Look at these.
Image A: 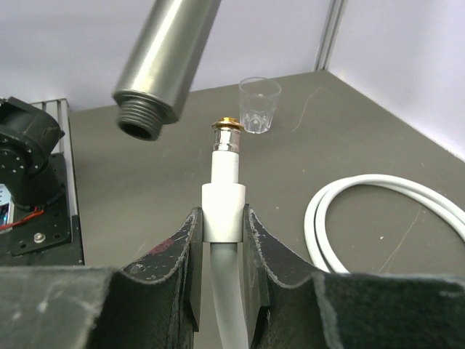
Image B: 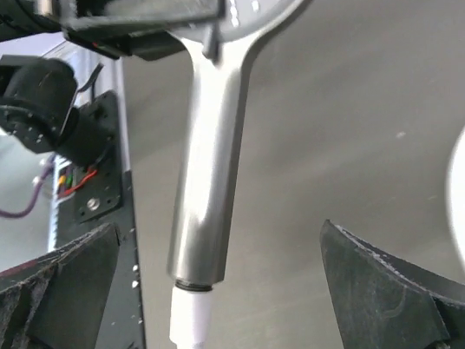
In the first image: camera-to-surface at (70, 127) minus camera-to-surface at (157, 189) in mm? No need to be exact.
Depth difference is 109 mm.
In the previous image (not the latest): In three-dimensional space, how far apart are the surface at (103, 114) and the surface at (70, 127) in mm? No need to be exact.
Roughly 72 mm in a straight line.
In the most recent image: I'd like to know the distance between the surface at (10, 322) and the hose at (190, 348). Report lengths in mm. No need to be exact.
Around 119 mm, point to point.
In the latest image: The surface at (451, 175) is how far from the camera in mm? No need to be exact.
Roughly 260 mm from the viewpoint.
